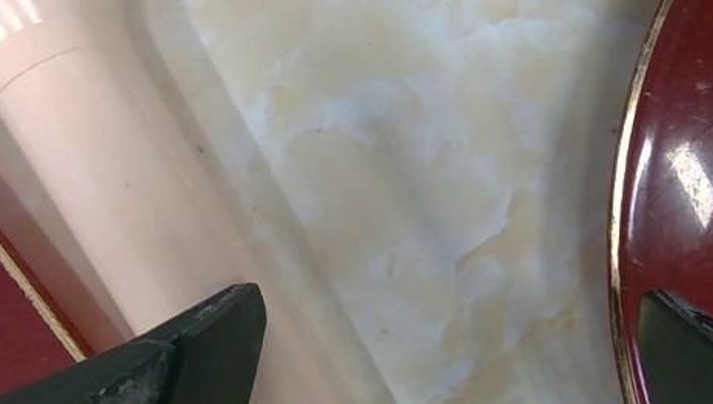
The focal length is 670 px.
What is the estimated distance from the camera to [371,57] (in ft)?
0.621

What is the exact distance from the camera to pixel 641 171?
0.556 ft

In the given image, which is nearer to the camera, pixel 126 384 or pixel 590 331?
pixel 126 384

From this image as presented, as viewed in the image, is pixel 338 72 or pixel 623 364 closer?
pixel 623 364

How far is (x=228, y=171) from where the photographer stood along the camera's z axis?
0.192 m

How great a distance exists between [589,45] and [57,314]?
0.158 m

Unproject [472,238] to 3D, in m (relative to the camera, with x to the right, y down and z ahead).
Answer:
(0.033, 0.010, 0.183)

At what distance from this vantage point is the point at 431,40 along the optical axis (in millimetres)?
188

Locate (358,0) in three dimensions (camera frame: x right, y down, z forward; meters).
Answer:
(0.001, -0.057, 0.191)

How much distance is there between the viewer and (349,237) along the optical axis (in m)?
0.187

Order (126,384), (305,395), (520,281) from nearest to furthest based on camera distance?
(126,384) → (305,395) → (520,281)

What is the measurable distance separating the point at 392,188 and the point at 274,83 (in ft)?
0.146

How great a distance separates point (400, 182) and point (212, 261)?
0.182 ft

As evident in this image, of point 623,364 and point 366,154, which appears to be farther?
point 366,154

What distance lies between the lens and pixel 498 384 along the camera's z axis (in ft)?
0.592

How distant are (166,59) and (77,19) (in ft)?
0.111

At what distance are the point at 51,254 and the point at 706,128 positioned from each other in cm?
18.3

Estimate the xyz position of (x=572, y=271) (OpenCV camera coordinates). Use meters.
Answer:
(0.060, 0.019, 0.180)

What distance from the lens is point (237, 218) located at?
0.628 feet

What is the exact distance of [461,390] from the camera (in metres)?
0.181

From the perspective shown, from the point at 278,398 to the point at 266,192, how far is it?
0.059 metres

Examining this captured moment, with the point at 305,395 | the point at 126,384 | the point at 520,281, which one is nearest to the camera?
the point at 126,384

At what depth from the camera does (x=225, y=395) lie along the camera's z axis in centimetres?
12.9
